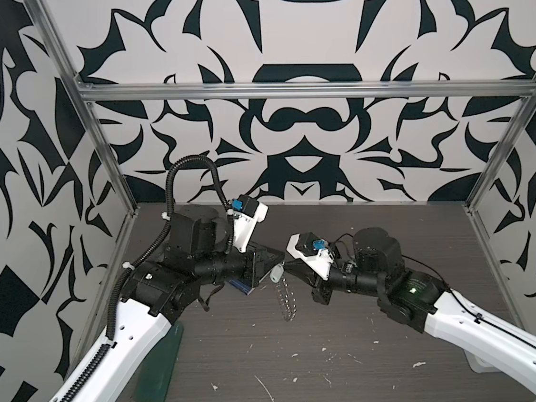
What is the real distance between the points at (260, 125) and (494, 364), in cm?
83.6
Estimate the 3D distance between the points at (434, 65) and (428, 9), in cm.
13.9
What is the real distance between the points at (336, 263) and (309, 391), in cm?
39.0
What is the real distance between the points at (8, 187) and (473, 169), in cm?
125.4
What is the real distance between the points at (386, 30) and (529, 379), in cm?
78.1
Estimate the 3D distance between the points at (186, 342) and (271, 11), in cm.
81.7
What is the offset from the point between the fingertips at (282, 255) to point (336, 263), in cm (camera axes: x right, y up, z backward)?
9.3, -1.2, 5.4
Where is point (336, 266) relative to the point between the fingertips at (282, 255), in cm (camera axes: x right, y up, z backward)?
9.3, -1.7, 6.0
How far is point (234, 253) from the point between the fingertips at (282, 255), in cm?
11.8
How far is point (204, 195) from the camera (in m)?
1.237
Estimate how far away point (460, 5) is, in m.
0.807
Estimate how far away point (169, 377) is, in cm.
85.1
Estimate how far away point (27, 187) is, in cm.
79.2
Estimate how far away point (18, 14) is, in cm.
78.1
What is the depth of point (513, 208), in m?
1.067
